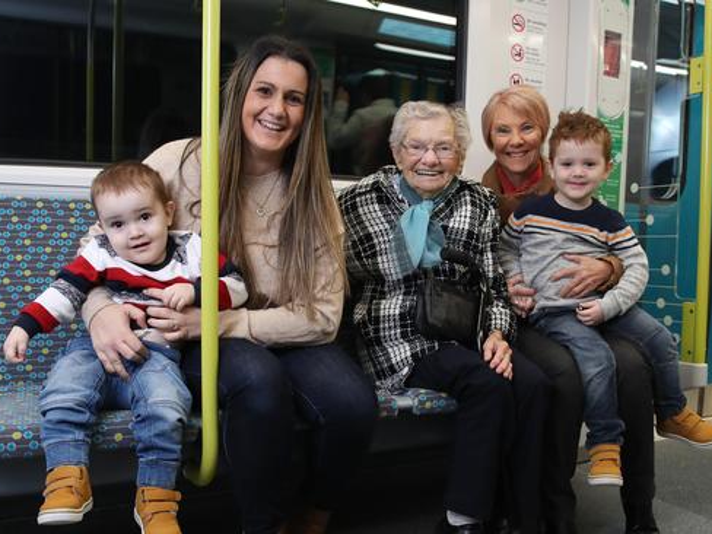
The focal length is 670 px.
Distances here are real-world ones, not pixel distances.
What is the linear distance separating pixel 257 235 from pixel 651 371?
4.42ft

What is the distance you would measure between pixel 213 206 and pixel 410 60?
1.62 m

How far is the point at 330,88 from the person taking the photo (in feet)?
8.71

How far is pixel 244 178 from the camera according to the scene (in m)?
2.06

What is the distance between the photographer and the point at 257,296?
198 centimetres

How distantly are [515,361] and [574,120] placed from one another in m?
0.84

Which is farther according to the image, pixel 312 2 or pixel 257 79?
pixel 312 2

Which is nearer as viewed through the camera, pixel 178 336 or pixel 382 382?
pixel 178 336

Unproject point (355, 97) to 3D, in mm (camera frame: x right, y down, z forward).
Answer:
(-2, -682, 2709)

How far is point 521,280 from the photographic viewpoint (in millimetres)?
2334

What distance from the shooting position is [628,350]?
2118mm

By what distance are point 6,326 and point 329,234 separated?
1015mm

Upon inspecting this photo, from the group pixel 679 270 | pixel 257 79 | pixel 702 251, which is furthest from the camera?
pixel 679 270

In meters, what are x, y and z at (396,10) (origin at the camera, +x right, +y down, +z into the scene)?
(0.16, -1.04, 2.75)

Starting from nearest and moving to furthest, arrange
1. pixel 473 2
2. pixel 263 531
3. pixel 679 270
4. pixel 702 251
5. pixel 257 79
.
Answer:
pixel 263 531
pixel 257 79
pixel 702 251
pixel 473 2
pixel 679 270

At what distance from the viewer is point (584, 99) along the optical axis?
3022 mm

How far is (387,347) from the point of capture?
213 centimetres

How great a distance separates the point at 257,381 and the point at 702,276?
1.66 meters

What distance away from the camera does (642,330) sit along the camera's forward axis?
222cm

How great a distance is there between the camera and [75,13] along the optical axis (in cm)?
226

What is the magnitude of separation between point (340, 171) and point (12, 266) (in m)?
1.23

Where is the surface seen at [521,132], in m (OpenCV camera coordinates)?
(0.61, -0.50, 2.47)

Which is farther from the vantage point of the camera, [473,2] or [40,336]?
[473,2]
